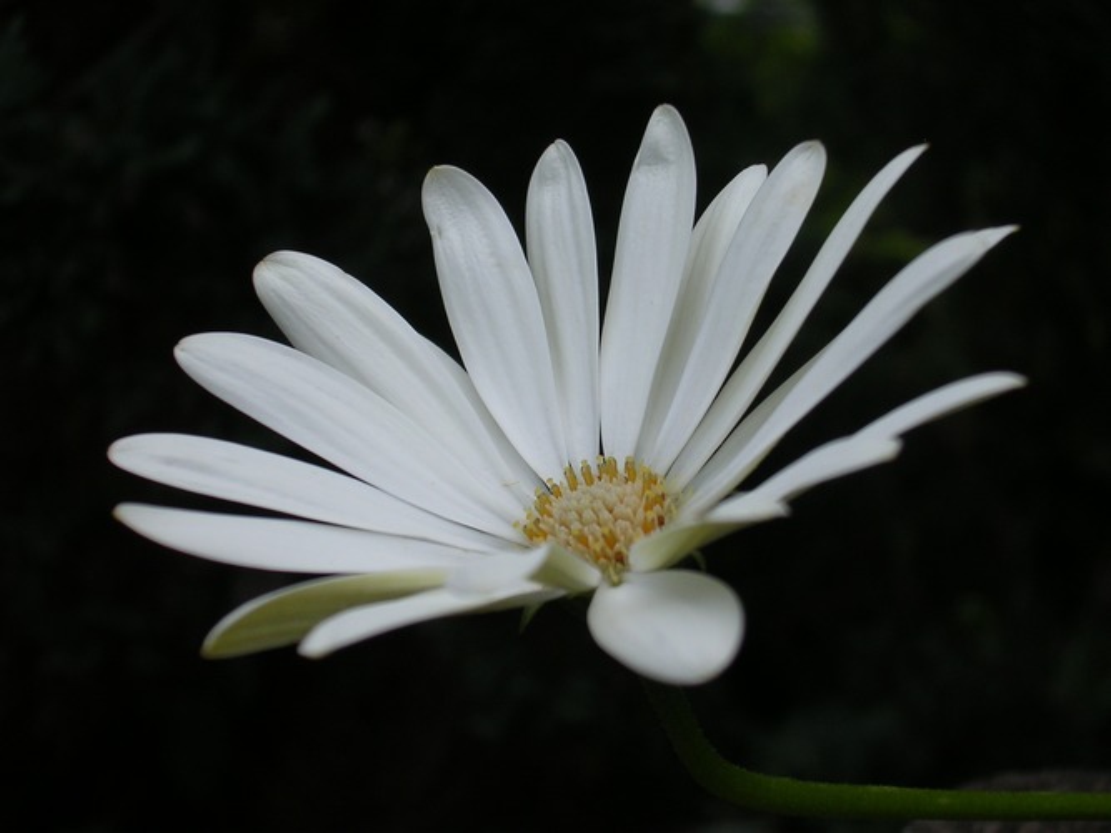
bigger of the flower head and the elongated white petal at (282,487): The flower head.
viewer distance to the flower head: 18 centimeters.
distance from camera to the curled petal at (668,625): 12 centimeters.
